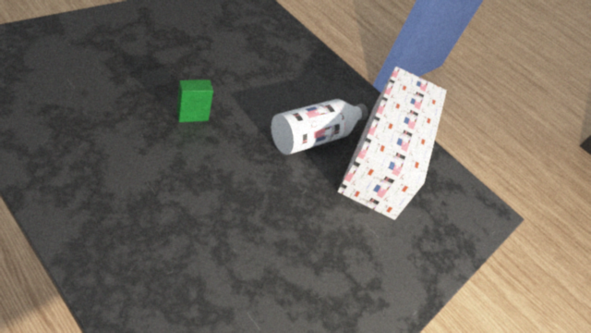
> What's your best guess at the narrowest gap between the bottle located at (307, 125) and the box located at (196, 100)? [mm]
105 millimeters
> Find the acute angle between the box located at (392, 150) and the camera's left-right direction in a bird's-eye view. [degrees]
68 deg
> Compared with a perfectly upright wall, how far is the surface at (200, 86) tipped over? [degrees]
88 deg
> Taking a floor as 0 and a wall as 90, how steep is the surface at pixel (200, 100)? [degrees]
90 deg
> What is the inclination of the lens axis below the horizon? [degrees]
48 deg
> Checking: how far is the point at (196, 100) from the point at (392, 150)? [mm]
323 millimeters
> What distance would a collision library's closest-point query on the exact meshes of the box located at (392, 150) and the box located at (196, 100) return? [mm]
252 millimeters
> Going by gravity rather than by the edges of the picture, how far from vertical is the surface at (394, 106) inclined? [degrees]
90 deg
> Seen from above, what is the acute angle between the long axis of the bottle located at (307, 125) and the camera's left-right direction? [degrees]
33 deg
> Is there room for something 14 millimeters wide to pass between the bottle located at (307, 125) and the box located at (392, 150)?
no
